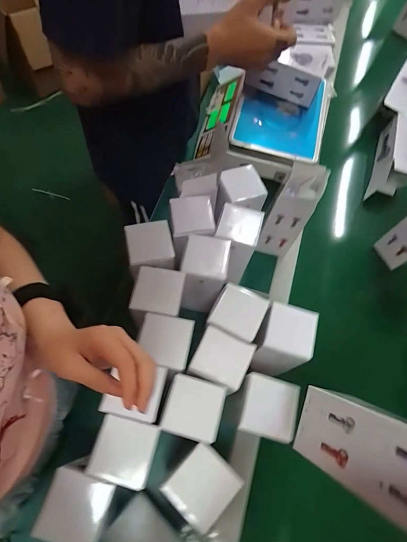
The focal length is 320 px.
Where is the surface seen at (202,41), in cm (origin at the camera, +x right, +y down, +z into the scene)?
(-0.3, -33.2, 48.4)

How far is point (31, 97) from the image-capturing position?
1660mm

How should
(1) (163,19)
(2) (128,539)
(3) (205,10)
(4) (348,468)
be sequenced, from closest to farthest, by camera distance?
(4) (348,468) → (2) (128,539) → (1) (163,19) → (3) (205,10)

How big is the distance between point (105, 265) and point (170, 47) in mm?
433

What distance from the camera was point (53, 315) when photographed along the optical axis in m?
0.334

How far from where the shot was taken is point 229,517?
47.8cm

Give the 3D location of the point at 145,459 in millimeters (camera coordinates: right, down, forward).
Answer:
(-71, 234, 372)

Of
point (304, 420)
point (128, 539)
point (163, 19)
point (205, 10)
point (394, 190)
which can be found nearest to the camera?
point (304, 420)

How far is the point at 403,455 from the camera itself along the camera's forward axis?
0.237 metres

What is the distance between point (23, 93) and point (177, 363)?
6.053 ft

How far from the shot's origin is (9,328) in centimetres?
25.5

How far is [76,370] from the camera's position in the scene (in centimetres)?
26.7

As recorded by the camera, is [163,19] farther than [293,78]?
No

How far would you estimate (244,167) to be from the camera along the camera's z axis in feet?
1.911

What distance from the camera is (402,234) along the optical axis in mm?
672

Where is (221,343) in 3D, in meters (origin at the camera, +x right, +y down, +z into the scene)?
(0.025, 0.105, 0.448)

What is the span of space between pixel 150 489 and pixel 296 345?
0.322m

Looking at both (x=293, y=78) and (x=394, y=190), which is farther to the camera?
(x=394, y=190)

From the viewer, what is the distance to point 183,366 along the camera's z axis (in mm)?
425

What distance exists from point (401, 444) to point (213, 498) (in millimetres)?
233

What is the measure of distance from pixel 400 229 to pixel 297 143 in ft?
0.927

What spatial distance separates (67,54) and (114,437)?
493mm

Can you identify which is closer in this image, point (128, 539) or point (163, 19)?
point (128, 539)
